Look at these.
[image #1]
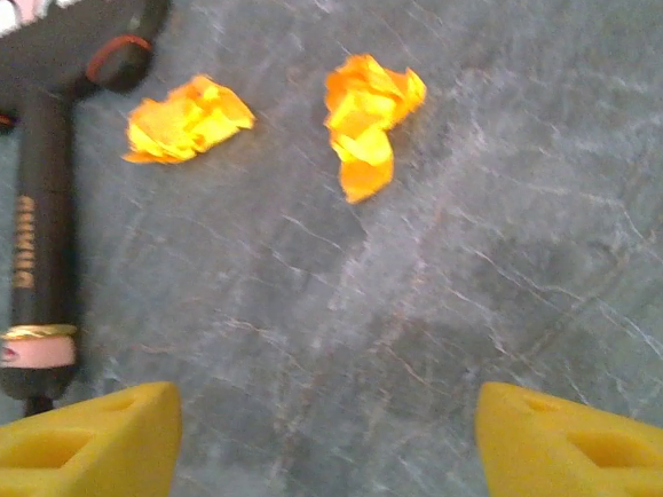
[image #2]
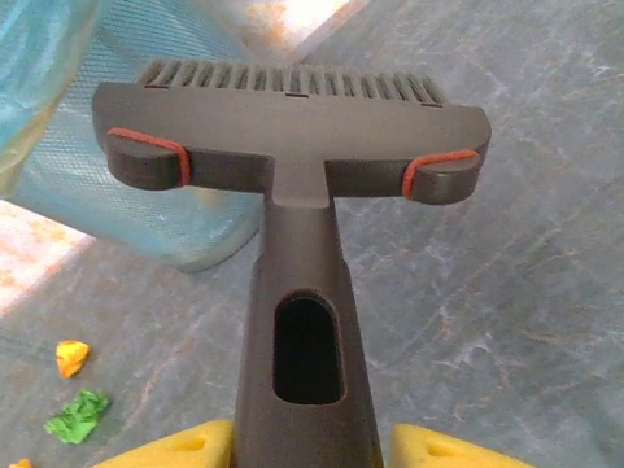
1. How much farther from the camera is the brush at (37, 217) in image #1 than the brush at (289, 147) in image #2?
4 centimetres
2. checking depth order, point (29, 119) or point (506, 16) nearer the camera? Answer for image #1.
Point (506, 16)
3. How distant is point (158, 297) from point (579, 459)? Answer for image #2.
Roughly 40 centimetres
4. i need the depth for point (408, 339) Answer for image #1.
Roughly 15 centimetres
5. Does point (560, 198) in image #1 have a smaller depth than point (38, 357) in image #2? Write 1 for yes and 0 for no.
1
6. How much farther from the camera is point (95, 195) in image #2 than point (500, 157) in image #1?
23 centimetres
